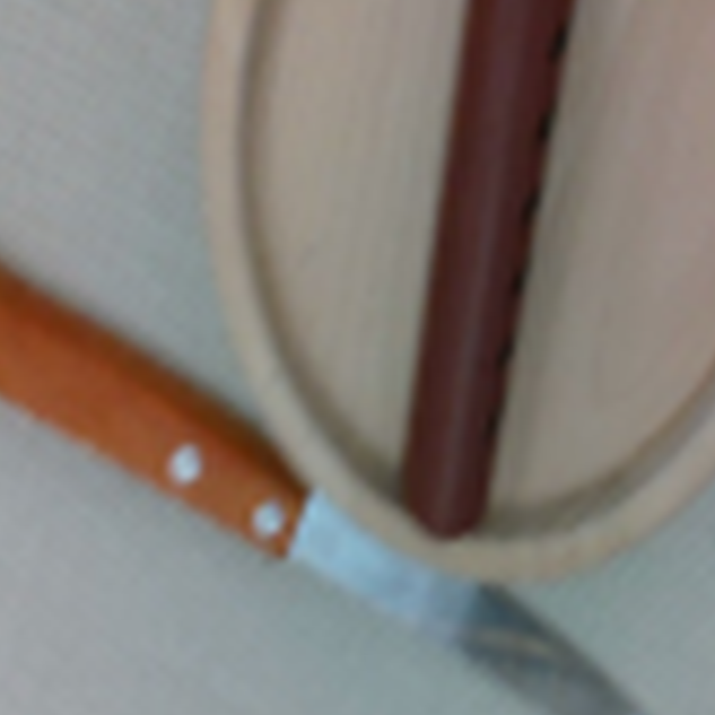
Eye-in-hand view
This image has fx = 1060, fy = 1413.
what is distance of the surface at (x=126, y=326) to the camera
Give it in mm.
256 mm

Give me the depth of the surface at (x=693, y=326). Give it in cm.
23.3 cm

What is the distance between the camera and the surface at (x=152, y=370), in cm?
25.6 cm

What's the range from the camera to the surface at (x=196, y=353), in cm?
25.5 cm

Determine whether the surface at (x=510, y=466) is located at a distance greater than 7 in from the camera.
yes

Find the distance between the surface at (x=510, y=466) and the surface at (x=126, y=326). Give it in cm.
9.4 cm

